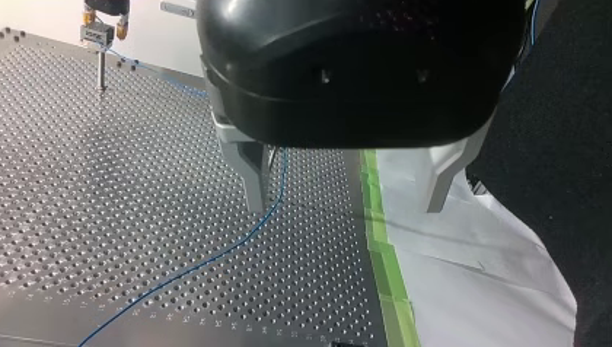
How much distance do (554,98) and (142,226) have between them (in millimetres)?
835

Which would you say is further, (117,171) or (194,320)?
(117,171)

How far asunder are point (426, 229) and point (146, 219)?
1.689 feet

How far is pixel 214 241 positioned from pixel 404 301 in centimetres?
30.5

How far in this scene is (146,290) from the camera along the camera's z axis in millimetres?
566

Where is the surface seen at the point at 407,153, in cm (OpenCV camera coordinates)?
(24.6, -4.8, 107.5)

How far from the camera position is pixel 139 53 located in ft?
4.836

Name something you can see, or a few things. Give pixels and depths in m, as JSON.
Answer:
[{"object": "green tape", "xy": [382, 239], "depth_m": 0.784}]

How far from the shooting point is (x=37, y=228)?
1.947 feet

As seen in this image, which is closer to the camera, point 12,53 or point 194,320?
point 194,320

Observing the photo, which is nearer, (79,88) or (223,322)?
(223,322)

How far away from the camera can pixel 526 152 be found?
0.974m

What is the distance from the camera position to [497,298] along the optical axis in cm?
75.8

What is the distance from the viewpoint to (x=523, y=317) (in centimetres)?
74.1

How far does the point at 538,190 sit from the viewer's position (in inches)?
37.48

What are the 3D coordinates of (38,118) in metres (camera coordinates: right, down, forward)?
(-0.461, -0.094, 0.774)

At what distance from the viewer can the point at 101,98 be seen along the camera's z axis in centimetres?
87.7

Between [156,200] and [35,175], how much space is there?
17.6 centimetres
